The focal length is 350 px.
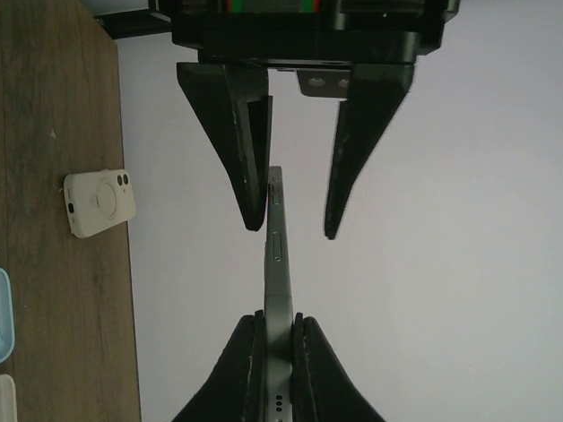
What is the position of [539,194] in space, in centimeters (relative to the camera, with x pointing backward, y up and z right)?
(-54.7, 2.6, 40.7)

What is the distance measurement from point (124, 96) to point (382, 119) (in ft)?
1.972

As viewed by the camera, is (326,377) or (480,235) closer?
(326,377)

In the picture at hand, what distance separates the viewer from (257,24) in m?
0.112

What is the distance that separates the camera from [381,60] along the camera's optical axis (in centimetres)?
10.9

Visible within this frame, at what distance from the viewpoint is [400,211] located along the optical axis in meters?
0.559

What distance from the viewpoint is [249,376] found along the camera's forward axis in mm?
66

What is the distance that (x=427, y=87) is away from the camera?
1.869ft

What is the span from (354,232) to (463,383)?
0.284m

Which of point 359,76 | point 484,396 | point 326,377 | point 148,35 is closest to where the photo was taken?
point 326,377

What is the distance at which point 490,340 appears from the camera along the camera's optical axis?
0.532m

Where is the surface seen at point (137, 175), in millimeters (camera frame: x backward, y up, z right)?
(-588, 61, -243)

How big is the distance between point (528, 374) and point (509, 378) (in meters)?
0.029

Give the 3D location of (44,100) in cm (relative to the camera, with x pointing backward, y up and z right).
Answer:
(-37.8, 12.1, -26.0)

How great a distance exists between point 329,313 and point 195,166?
1.063 ft

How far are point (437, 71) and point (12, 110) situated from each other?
586 mm

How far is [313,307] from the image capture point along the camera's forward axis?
0.552 metres

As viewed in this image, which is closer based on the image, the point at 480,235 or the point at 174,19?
the point at 174,19

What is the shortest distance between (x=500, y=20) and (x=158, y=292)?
72.5cm

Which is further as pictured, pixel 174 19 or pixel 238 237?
pixel 238 237

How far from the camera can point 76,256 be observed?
0.404 meters

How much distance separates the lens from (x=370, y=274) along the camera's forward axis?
553 millimetres

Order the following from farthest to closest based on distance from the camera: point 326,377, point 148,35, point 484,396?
1. point 148,35
2. point 484,396
3. point 326,377
